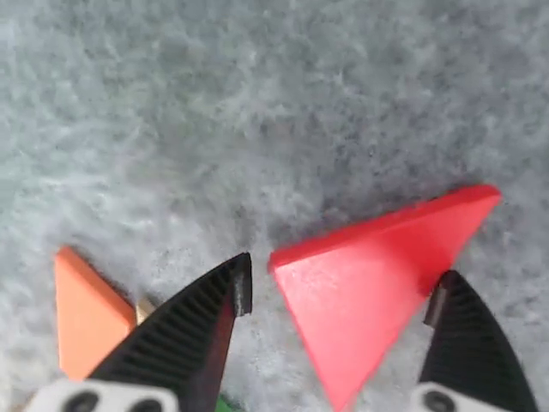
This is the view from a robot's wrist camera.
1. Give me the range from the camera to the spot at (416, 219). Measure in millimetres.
approx. 101 mm
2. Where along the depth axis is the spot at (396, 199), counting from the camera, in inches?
approx. 4.5 in
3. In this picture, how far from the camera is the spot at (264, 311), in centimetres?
approx. 14.0 cm
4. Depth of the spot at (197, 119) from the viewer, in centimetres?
approx. 11.3 cm
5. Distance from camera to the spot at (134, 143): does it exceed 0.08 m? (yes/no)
yes
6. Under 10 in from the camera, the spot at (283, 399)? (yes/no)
yes
